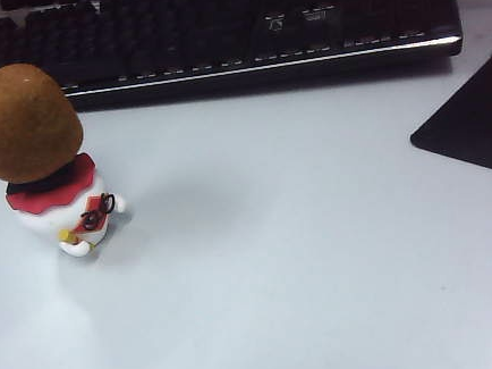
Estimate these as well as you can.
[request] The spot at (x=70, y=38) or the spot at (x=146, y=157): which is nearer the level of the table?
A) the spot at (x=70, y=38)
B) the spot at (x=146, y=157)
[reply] B) the spot at (x=146, y=157)
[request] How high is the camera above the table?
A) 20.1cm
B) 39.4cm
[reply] A) 20.1cm
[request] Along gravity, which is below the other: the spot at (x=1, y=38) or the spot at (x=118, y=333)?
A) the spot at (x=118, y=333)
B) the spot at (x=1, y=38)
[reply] A) the spot at (x=118, y=333)
